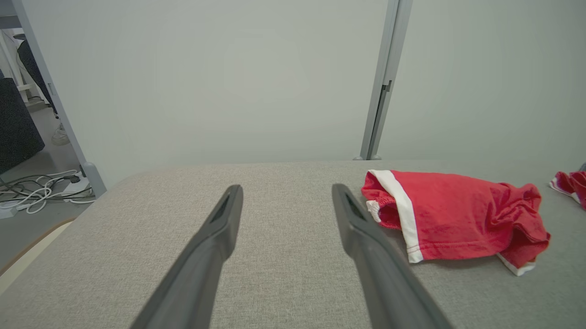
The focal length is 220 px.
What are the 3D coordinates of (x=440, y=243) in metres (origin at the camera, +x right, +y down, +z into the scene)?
(0.168, 0.077, 0.251)

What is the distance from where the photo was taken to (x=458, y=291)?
23.4 centimetres

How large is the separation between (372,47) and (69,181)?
1484 millimetres

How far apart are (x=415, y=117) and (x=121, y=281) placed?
87.6 centimetres

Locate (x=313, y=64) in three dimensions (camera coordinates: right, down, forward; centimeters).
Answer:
(6.2, -33.2, 65.8)

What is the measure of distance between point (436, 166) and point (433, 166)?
13 mm

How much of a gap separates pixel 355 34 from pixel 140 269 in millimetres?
724

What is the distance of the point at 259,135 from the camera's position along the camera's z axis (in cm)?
75.9

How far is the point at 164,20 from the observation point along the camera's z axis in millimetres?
573

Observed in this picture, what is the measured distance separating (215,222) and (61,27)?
0.862 metres

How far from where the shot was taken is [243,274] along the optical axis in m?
0.249

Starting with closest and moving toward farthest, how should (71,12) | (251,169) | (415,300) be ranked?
1. (415,300)
2. (251,169)
3. (71,12)

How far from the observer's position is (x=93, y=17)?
55.0 cm

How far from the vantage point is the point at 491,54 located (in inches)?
26.46

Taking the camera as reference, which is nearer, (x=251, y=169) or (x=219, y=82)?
(x=251, y=169)

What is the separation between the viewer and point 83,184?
3.507 feet

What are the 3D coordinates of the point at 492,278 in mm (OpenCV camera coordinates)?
(228, 116, 245)

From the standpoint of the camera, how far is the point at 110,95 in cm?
65.6

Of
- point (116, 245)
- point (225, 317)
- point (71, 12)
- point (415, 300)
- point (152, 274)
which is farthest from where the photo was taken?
point (71, 12)

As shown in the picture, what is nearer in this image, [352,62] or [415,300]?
[415,300]

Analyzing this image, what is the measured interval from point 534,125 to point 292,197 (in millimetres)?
1048

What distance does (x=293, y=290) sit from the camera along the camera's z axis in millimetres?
234

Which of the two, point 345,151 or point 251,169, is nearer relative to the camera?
point 251,169
